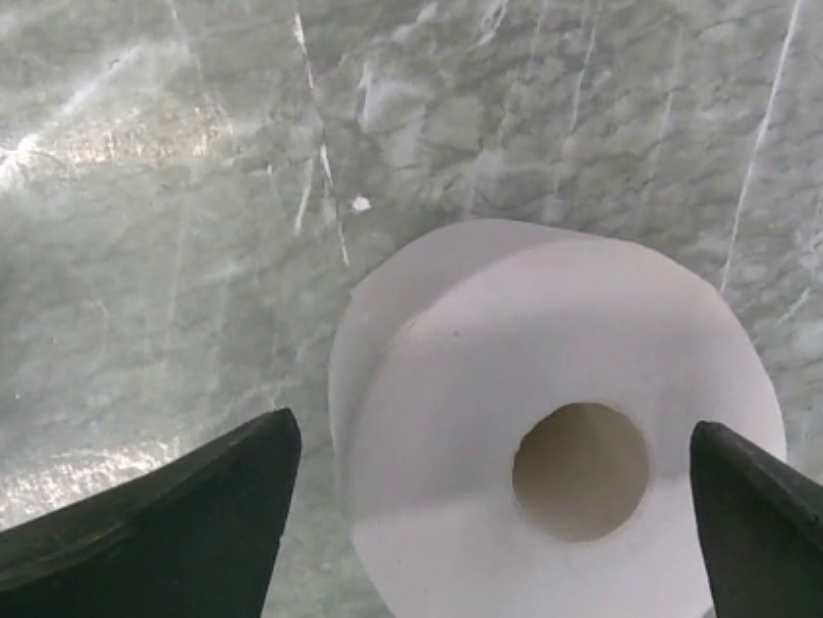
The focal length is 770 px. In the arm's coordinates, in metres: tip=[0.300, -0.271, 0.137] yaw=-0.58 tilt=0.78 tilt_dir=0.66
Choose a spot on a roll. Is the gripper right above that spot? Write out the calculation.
Roll: pixel (526, 372)
Going straight down, the gripper lands at: (465, 408)
Offset right in the image ≈ 0.013 m
Offset up in the image ≈ 0.007 m
Image right, in the arm's axes = (cos(yaw), sin(yaw)) = (cos(-0.58), sin(-0.58)) = (0.836, -0.548)
Image up, in the arm's axes = (-sin(yaw), cos(yaw)) = (0.548, 0.836)
Move = offset right × image right + offset up × image up = 0.013 × (0.836, -0.548) + 0.007 × (0.548, 0.836) = (0.015, -0.001) m
Goal = tip + move = (0.300, -0.271) + (0.015, -0.001) = (0.315, -0.272) m
Length of the move = √(0.015² + (-0.001)²) = 0.015 m
Lined up (within 0.02 m)? 0.015 < 0.02, so yes
